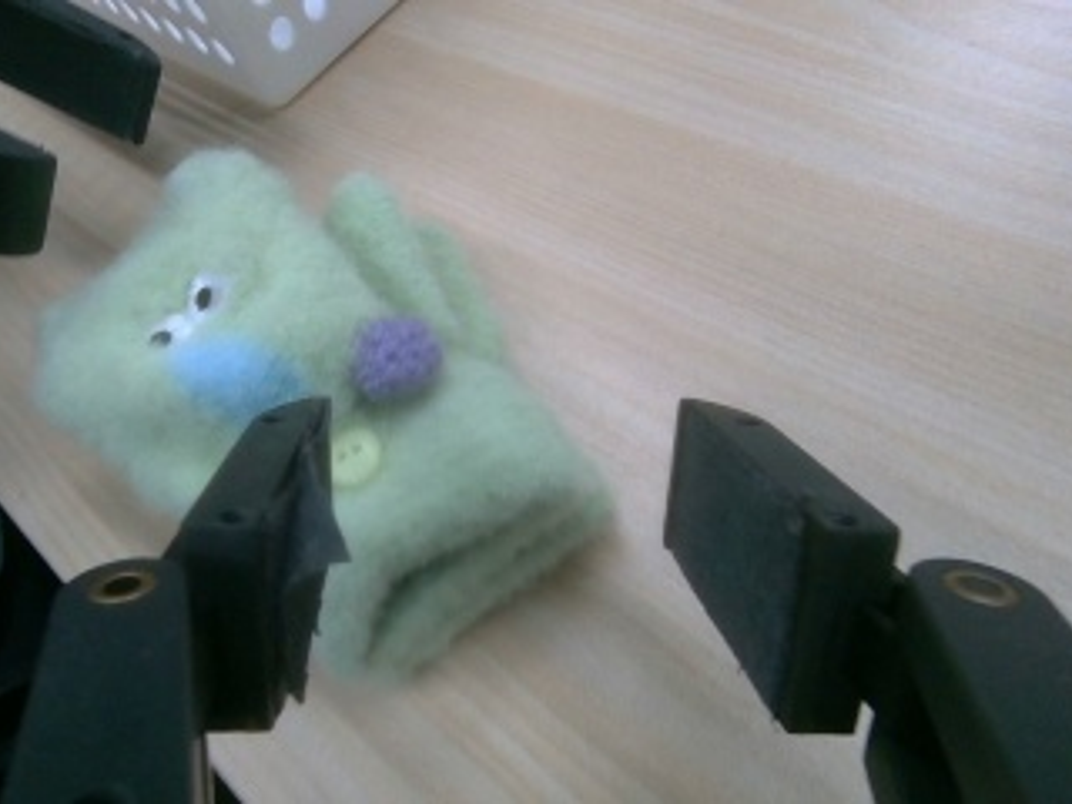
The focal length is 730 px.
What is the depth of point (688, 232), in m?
0.177
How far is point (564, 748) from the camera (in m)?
0.132
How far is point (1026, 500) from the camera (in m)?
0.130
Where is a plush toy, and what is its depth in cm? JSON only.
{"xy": [259, 309], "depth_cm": 13.4}
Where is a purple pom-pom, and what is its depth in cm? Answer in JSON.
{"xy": [396, 346], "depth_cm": 12.9}
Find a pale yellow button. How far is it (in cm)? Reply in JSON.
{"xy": [353, 443], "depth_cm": 13.1}
